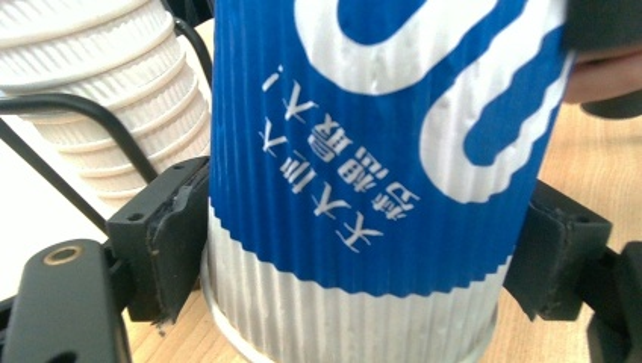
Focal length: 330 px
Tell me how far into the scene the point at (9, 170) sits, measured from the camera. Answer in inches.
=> 12.7 inches
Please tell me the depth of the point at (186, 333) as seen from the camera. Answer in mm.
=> 181 millimetres
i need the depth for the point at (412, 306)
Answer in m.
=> 0.059 metres
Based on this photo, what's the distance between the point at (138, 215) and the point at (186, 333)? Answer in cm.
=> 13.8 centimetres
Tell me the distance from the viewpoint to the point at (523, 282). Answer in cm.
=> 8.0 centimetres
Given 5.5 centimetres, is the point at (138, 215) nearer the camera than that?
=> no
